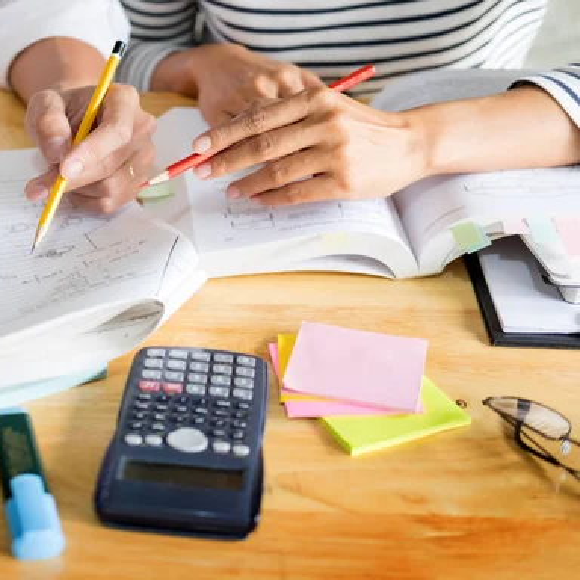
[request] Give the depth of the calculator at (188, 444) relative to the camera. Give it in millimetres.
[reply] about 823 mm
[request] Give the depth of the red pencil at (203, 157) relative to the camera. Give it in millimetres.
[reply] about 999 mm
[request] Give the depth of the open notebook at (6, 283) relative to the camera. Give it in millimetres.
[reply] about 933 mm
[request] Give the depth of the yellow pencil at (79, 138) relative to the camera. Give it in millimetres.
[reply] about 993 mm
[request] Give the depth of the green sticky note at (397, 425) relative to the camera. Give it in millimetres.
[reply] about 861 mm
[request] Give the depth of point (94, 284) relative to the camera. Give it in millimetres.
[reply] about 923 mm
